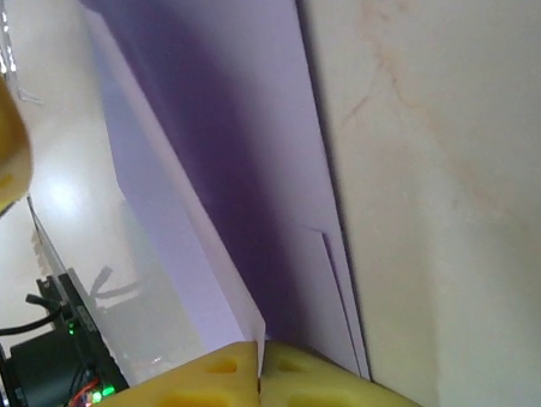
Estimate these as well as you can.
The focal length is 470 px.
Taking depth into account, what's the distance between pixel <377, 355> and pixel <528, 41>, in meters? Around 0.049 m, point to point.
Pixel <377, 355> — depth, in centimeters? It's roughly 7.2 cm from the lens.
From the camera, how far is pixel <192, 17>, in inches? The depth is 3.3 in.
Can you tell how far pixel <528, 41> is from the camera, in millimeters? It's about 40 mm away.
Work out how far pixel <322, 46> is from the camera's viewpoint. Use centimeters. It's 6.1 cm away.
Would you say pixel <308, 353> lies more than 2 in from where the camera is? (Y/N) Y
